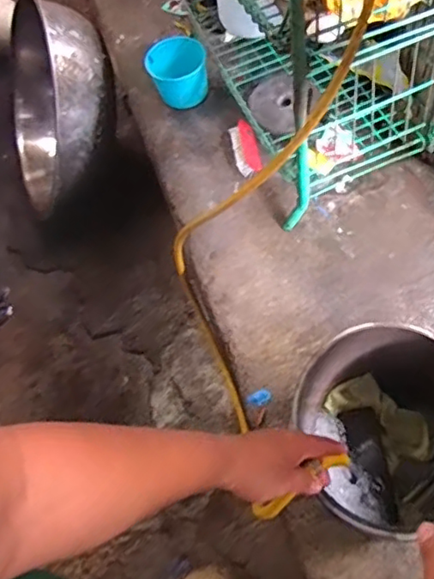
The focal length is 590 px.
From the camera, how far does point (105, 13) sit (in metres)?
1.513

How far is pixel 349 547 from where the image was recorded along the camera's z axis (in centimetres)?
88.7

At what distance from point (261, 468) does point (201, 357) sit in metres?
0.968

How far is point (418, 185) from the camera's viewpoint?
3.591 ft

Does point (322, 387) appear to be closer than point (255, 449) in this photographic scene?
No

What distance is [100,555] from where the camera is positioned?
147.0 cm

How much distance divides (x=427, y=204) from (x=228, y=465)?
68.5cm

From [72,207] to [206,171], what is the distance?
70.0 cm

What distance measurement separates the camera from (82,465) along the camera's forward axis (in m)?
0.456

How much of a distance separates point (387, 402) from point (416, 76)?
0.526 metres

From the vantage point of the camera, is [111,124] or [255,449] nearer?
[255,449]

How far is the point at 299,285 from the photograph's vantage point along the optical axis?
105.7cm

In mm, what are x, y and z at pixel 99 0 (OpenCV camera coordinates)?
(-332, -810, 1559)

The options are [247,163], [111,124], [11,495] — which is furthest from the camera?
[111,124]

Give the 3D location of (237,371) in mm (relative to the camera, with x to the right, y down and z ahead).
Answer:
(38, 126, 1029)

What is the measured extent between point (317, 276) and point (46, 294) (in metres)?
0.983

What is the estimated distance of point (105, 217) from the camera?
68.94 inches

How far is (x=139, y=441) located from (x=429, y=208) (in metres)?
0.768

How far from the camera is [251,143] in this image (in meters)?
1.165

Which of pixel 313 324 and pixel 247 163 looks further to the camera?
pixel 247 163

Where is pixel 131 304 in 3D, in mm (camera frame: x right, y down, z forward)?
(-229, 26, 1702)

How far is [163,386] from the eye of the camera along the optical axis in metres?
1.598

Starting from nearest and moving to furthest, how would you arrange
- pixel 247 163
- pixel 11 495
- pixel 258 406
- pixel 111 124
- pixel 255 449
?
pixel 11 495 < pixel 255 449 < pixel 258 406 < pixel 247 163 < pixel 111 124
